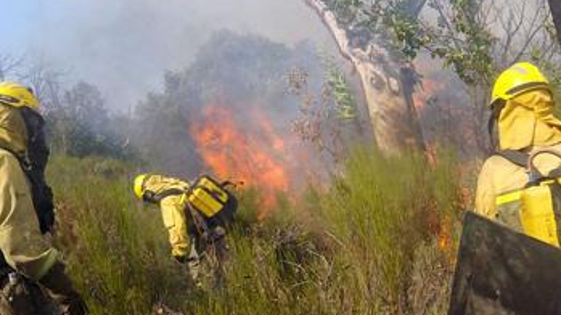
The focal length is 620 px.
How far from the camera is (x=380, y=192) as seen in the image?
4.82 meters

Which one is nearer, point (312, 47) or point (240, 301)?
point (240, 301)

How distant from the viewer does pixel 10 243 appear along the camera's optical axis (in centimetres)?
266

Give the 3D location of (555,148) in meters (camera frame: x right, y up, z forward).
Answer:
(1.01, 0.03, 2.36)

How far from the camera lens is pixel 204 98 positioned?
60.4 ft

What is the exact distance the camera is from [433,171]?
5964 mm

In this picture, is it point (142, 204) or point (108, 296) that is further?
point (142, 204)

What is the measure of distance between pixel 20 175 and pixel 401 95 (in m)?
8.11

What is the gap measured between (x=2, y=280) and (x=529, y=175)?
7.99 feet

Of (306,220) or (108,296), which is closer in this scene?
(108,296)

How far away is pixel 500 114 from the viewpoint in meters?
2.63

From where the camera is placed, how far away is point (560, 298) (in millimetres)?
1569

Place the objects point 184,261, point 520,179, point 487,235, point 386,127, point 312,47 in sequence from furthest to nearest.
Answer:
1. point 312,47
2. point 386,127
3. point 184,261
4. point 520,179
5. point 487,235

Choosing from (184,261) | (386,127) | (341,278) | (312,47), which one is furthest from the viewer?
(312,47)

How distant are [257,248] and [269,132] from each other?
1240 cm

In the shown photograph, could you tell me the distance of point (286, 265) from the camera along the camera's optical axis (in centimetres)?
478

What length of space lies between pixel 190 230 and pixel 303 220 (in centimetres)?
146

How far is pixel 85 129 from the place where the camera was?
17.4m

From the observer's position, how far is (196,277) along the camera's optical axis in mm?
4332

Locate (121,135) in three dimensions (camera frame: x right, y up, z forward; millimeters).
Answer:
(-4775, 649, 18340)

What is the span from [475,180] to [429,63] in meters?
9.83

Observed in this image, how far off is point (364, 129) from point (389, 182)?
5306 millimetres

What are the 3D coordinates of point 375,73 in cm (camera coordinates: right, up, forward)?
(155, 139, 1038)
